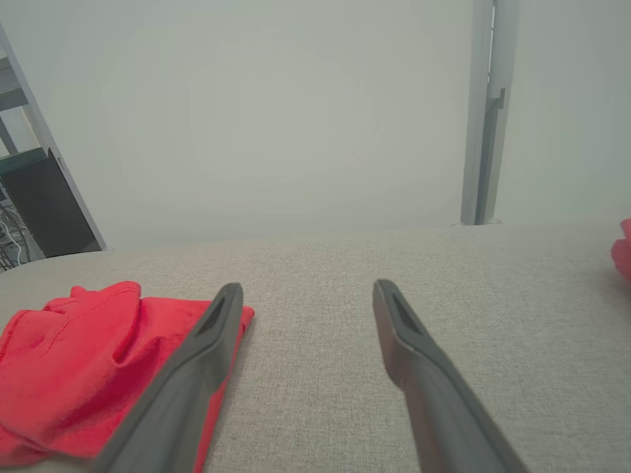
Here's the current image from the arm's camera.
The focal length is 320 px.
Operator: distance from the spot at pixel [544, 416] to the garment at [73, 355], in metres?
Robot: 0.303 m
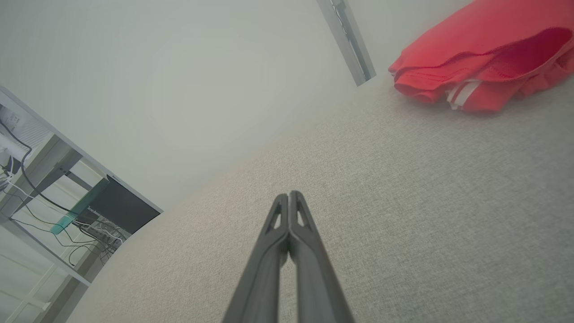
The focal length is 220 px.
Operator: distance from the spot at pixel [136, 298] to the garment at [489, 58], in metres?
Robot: 0.529 m
